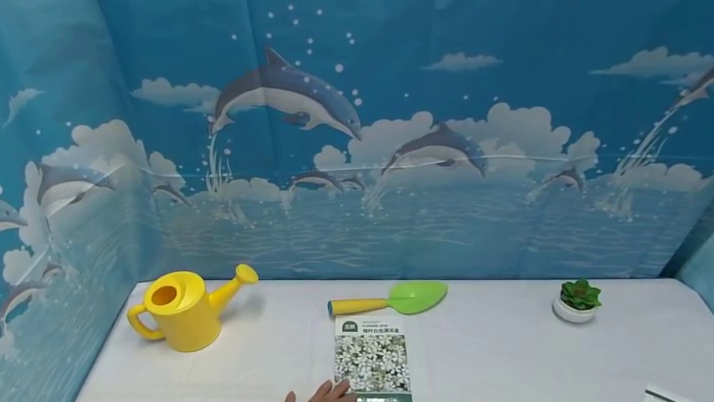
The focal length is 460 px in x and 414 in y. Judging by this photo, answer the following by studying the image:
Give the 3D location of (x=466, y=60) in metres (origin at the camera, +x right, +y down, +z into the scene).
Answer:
(0.126, -0.181, 0.544)

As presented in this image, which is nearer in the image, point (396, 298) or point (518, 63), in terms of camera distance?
point (518, 63)

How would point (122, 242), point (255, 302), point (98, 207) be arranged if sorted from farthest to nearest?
1. point (255, 302)
2. point (122, 242)
3. point (98, 207)

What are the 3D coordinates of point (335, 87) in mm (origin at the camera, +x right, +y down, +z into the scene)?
(-27, -154, 558)

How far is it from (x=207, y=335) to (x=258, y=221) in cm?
23.2

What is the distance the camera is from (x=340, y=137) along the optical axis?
2.009ft

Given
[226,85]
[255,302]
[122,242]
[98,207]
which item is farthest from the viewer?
[255,302]

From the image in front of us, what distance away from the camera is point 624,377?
0.691 m

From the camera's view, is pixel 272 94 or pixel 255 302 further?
pixel 255 302

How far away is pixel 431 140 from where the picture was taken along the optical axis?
629mm

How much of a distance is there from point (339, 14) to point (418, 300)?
1.719 feet

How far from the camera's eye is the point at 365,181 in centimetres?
67.1

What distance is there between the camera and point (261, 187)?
669mm

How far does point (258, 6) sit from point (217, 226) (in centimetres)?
39.7

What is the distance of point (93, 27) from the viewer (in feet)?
1.768

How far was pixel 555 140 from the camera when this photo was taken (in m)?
0.635

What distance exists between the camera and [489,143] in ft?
2.125

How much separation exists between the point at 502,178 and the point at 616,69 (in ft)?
0.670

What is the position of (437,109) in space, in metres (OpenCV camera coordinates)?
(0.102, -0.129, 0.592)

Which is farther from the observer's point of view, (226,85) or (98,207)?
(98,207)

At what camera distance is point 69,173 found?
23.64 inches

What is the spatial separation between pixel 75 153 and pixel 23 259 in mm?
180

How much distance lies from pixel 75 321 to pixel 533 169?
705mm
